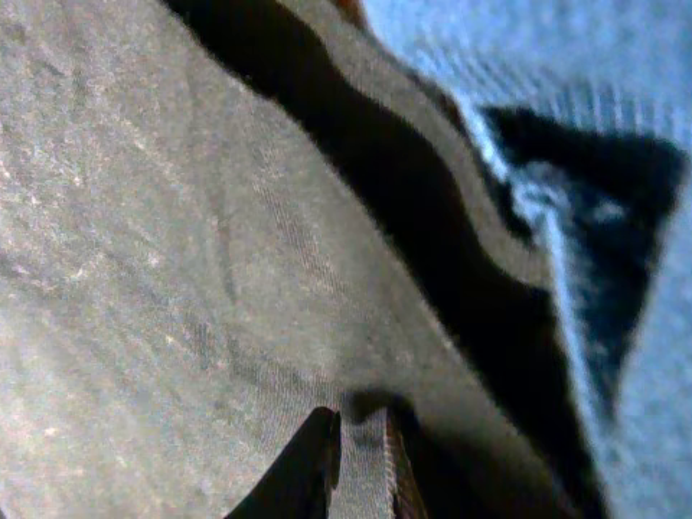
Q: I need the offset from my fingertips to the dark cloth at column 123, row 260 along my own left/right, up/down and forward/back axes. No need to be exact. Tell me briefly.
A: 6 centimeters left, 2 centimeters up and 4 centimeters forward.
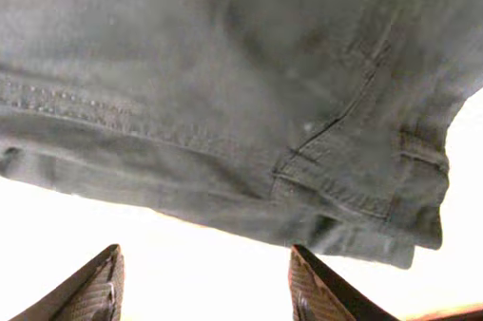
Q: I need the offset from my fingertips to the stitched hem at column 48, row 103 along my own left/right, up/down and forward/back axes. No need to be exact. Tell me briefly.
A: 8 centimeters left, 3 centimeters up and 7 centimeters forward.
